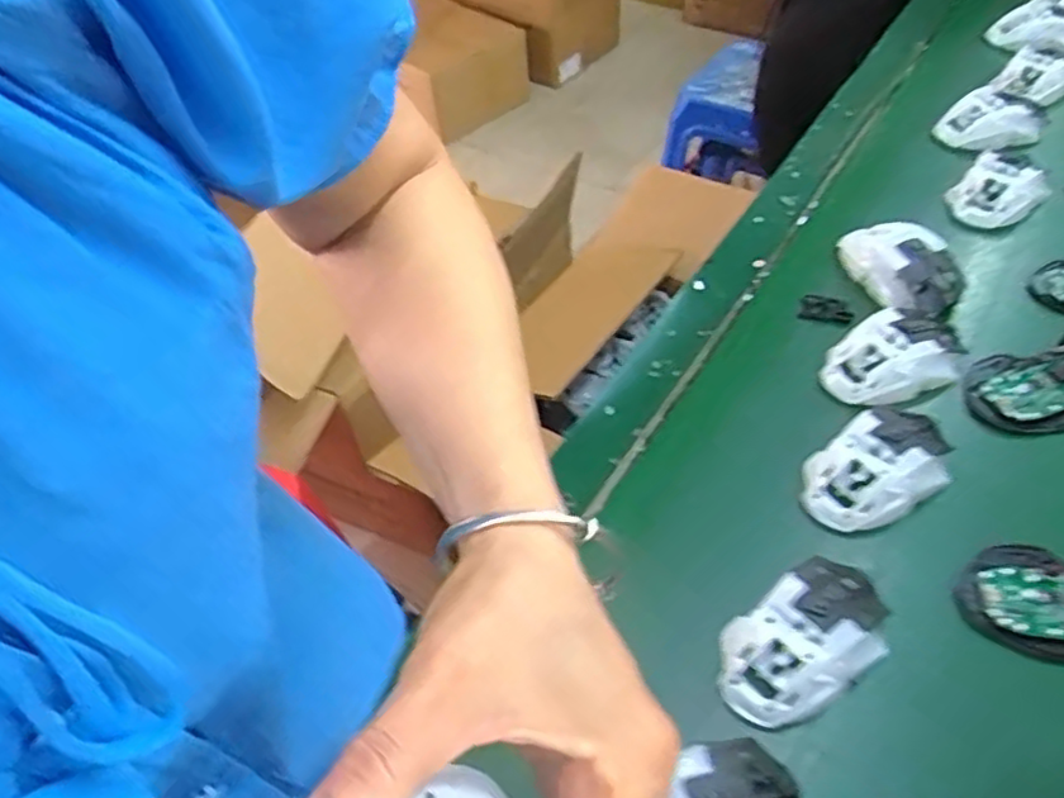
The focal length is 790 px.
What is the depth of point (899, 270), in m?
0.65
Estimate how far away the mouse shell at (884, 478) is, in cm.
53.5
